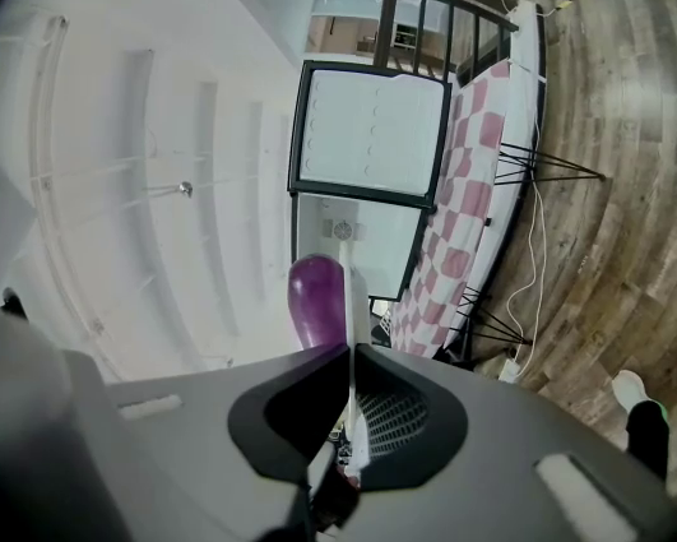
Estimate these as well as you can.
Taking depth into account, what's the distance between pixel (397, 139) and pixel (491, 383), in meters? Pixel (397, 139) and pixel (491, 383) are 0.618 m apart.
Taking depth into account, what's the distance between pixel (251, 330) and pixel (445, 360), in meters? Pixel (251, 330) and pixel (445, 360) are 4.057 m apart.
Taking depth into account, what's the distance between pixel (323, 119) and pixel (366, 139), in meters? Pixel (323, 119) and pixel (366, 139) are 0.150 m apart.
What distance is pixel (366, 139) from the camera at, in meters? Pixel (366, 139) sits 0.501 m from the camera.
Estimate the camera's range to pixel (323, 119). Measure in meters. Pixel (323, 119) appears at a camera distance of 0.490 m.
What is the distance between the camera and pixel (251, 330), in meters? From where the picture was taken, pixel (251, 330) is about 4.163 m away.
